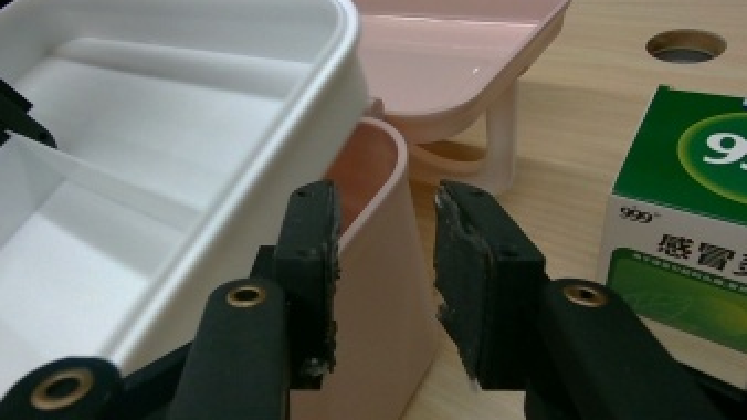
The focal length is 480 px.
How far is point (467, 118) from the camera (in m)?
0.19
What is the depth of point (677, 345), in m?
0.21
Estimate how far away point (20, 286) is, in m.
0.17
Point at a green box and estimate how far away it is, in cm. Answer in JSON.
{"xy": [708, 237], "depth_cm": 17.4}
